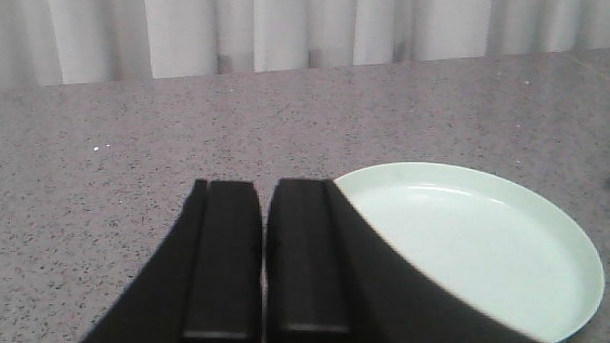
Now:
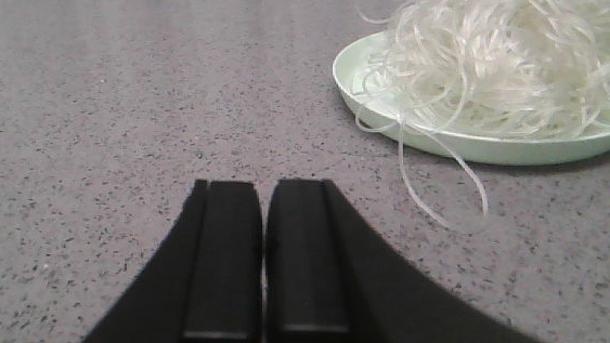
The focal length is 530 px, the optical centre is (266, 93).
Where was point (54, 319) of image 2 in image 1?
out of view
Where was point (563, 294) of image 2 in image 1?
out of view
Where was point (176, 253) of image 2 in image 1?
on the gripper
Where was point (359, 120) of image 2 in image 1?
hidden
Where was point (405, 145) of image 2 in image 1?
hidden
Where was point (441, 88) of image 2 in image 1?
hidden
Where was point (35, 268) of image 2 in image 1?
out of view
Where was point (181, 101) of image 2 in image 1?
hidden
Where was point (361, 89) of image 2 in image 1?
hidden
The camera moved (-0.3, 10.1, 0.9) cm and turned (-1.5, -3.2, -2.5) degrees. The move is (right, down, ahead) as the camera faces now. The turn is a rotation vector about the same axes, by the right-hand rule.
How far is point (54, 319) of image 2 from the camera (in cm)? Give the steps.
Same point in image 1: out of view, so can't triangulate
Depth ≈ 19.8 cm
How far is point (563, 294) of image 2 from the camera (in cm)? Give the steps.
Same point in image 1: out of view, so can't triangulate
Depth ≈ 19.8 cm
